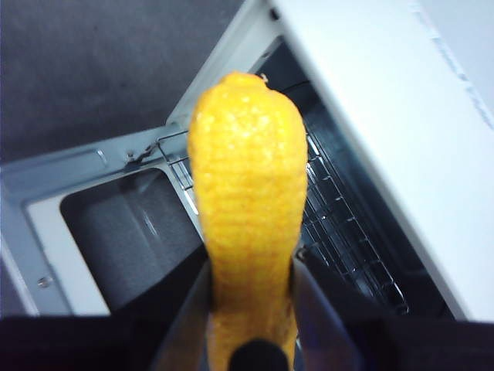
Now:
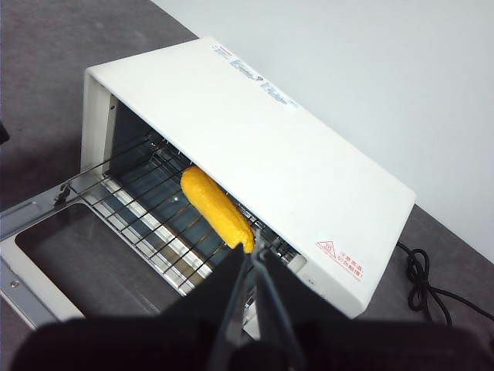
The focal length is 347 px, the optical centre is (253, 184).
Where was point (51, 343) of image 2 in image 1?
on the gripper
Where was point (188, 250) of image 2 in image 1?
hidden
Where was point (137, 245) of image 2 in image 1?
hidden
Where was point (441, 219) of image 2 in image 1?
out of view
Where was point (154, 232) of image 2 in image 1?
hidden
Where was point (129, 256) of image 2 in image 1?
hidden
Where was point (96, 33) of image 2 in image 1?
out of view
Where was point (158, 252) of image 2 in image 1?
hidden
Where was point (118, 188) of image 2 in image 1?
hidden
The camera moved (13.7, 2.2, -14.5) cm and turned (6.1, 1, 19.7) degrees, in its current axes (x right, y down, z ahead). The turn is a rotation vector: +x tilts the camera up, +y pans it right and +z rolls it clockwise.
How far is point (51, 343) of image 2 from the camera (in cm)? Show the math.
Match in image 1: it moves with the camera, so can't triangulate
Depth by eye ≈ 5.2 cm
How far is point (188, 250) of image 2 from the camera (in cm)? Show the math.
Match in image 1: hidden, so can't triangulate
Depth by eye ≈ 47.0 cm
